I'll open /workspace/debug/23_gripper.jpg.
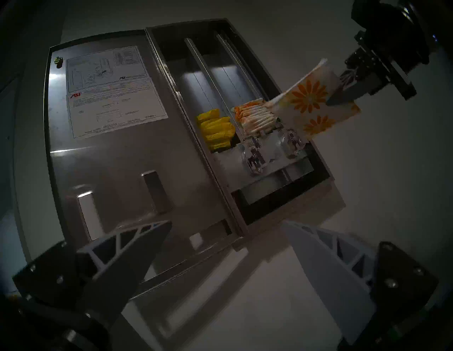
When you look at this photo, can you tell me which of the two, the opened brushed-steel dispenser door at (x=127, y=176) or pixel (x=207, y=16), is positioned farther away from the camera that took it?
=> pixel (x=207, y=16)
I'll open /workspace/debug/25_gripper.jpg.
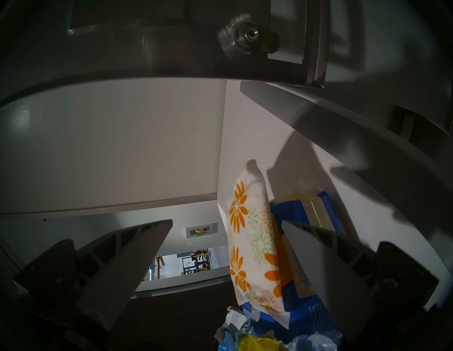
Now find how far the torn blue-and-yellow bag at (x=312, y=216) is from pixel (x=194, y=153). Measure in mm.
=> 471
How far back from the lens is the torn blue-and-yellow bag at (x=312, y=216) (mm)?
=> 134
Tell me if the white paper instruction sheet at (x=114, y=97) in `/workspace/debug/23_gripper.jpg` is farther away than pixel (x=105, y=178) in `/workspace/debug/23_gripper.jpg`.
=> yes
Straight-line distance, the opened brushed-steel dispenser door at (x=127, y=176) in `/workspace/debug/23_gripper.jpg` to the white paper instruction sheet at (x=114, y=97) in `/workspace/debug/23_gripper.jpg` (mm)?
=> 196
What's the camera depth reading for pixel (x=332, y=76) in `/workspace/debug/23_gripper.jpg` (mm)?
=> 210
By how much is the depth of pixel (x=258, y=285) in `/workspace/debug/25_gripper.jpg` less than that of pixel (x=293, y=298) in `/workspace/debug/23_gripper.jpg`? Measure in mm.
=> 257
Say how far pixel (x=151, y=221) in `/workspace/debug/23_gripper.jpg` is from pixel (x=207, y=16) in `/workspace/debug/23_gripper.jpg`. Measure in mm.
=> 784
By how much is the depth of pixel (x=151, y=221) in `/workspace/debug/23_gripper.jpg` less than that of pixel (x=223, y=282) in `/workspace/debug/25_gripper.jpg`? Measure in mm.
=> 955
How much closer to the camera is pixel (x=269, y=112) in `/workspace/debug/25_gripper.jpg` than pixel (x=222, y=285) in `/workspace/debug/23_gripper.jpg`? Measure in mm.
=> 105
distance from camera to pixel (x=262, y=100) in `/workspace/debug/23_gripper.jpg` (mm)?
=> 459
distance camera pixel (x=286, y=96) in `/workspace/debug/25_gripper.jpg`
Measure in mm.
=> 206
